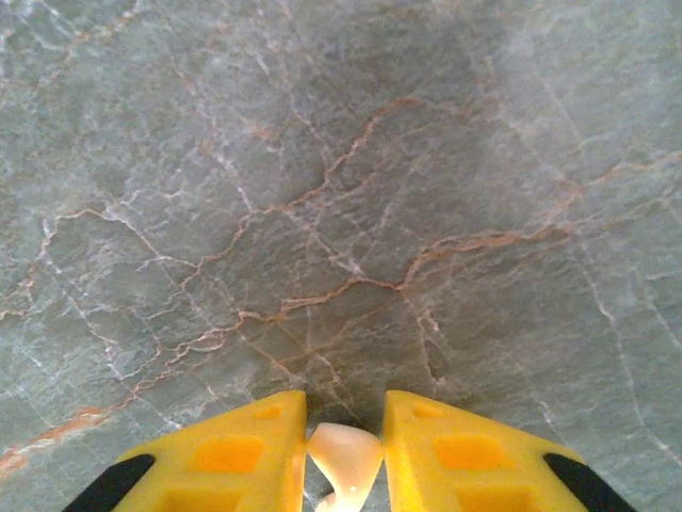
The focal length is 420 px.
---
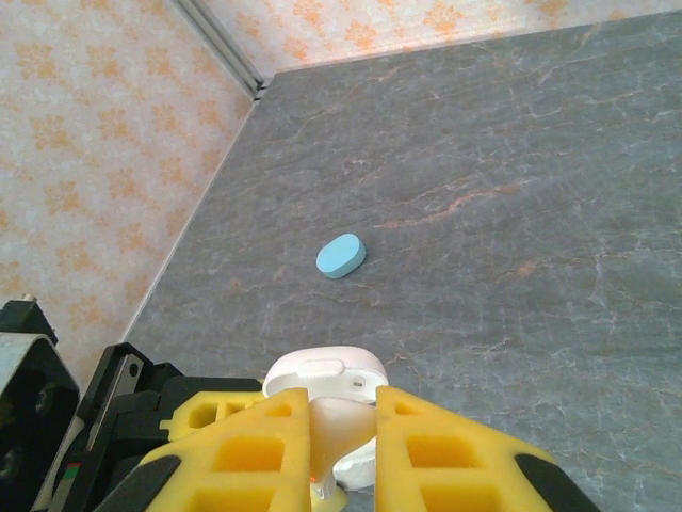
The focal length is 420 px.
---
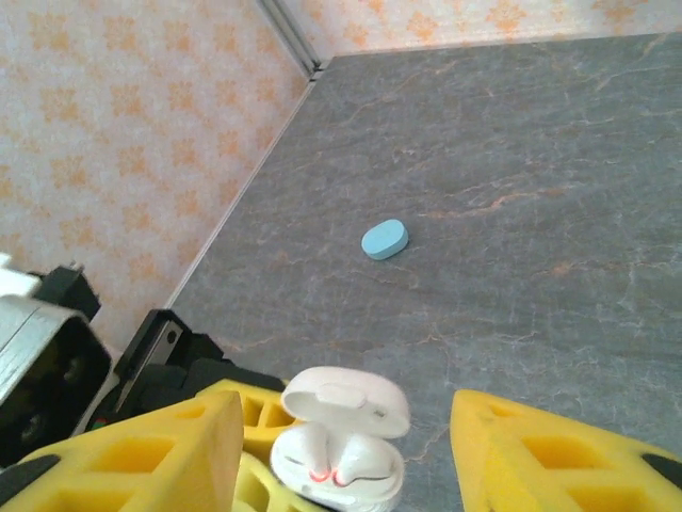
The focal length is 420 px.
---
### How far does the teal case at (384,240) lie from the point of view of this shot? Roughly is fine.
52 centimetres.

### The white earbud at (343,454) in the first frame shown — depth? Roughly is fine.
9 centimetres.

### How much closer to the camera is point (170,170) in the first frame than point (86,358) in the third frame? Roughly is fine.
5 centimetres.

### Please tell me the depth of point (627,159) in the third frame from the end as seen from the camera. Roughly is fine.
7 centimetres.

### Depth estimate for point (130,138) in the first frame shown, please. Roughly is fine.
8 centimetres.

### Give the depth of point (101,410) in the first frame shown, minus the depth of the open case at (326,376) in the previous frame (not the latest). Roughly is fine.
-4 centimetres.

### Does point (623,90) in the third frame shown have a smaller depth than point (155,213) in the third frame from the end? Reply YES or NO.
NO.

